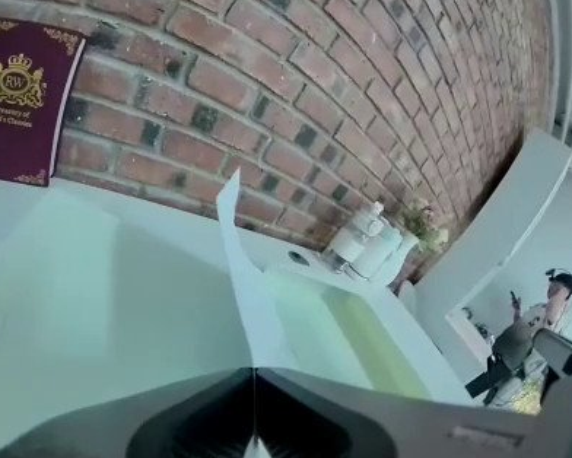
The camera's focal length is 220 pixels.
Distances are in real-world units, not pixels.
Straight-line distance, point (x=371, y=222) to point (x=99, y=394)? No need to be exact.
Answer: Approximately 22 in.
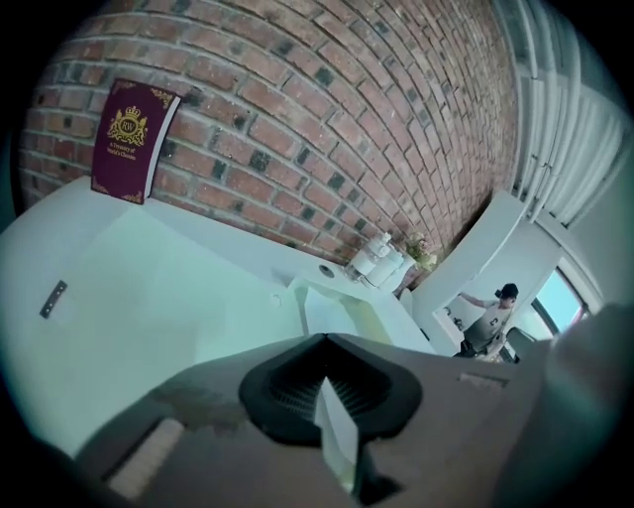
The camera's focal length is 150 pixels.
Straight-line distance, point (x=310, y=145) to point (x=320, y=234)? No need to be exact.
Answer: Approximately 10 in.
